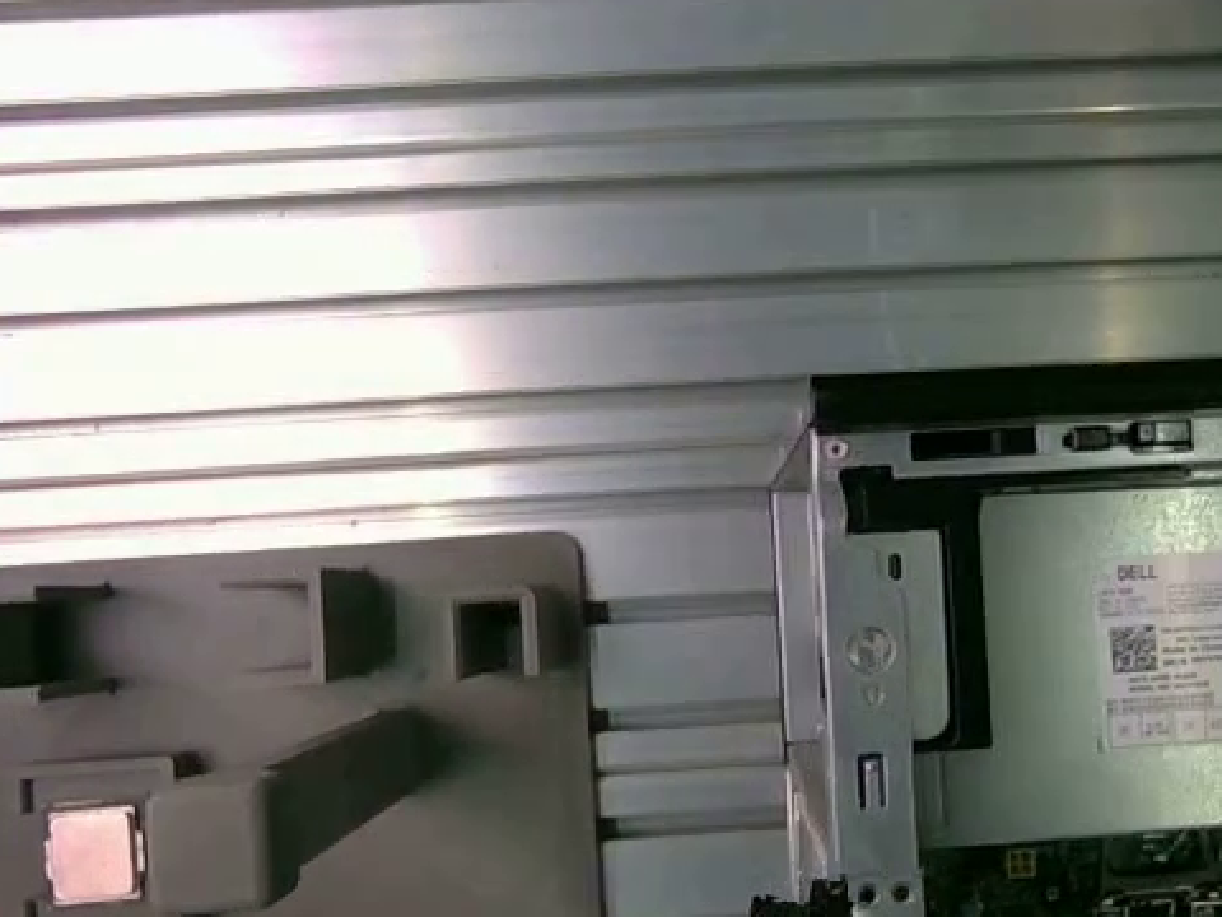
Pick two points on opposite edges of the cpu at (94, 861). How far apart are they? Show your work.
Physical size: about 3.3 cm
Edges: (91, 808), (97, 902)
Size in pixels = sqrt((97 - 91)^2 + (902 - 808)^2) = 94 px
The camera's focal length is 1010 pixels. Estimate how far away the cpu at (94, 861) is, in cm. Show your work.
Distance from the camera = focal length * physical size / size in pixels = 1010 * 3.3 / 94 = 35.5 cm
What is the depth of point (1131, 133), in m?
0.388
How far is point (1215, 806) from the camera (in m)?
0.221
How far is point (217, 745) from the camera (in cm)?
36.3
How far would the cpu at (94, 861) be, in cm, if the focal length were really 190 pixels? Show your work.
Distance from the camera = focal length * physical size / size in pixels = 190 * 3.3 / 94 = 6.7 cm
